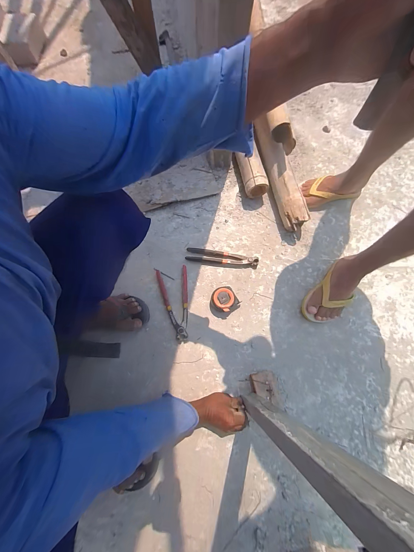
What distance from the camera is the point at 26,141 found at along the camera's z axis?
0.615 feet

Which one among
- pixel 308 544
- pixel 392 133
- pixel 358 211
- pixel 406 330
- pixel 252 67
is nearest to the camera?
pixel 252 67

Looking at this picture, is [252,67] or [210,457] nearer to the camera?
[252,67]

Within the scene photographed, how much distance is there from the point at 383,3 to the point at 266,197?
59.3 centimetres

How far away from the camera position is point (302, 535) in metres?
0.452

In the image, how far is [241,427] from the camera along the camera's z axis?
19.14 inches

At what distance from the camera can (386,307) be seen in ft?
2.093

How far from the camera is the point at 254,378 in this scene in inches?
21.28

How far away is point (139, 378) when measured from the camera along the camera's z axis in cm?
57.0

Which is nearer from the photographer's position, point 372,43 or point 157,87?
point 372,43

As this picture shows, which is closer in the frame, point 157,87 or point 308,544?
point 157,87

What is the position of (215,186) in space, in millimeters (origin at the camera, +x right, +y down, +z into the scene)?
(27, -301, 761)

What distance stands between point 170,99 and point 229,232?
1.617 ft

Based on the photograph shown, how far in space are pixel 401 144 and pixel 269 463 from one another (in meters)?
0.807

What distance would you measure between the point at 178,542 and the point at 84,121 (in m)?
0.784

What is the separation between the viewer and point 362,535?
0.149 meters

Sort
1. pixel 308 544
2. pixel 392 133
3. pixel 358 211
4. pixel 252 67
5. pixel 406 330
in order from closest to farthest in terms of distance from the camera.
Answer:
pixel 252 67, pixel 308 544, pixel 392 133, pixel 406 330, pixel 358 211

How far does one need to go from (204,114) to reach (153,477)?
2.310 feet

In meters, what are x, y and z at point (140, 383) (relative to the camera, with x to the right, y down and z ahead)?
(-0.179, 0.288, 0.567)

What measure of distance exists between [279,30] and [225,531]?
810 millimetres

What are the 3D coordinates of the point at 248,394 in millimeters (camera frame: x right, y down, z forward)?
(103, 299, 545)

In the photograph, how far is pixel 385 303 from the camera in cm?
64.3

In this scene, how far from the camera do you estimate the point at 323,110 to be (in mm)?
887
